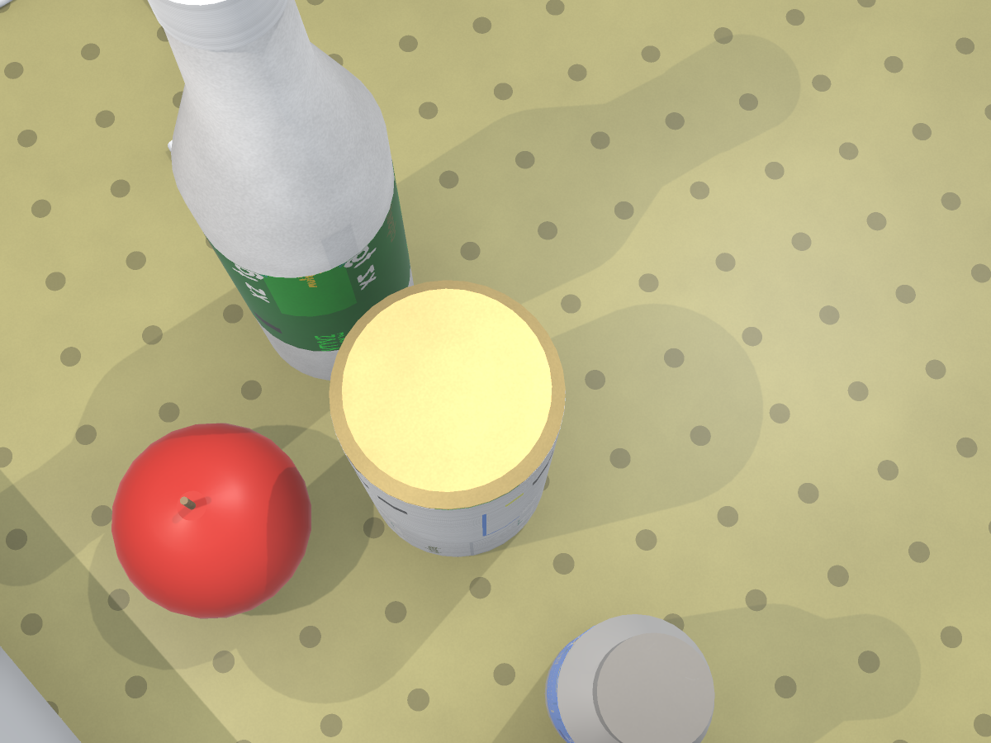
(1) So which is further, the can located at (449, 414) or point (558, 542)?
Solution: point (558, 542)
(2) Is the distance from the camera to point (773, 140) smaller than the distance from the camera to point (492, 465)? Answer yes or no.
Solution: No
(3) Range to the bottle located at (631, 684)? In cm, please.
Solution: 30.1
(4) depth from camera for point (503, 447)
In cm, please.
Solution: 32.1
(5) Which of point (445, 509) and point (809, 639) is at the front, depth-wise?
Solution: point (445, 509)
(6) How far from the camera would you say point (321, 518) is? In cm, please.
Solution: 43.7
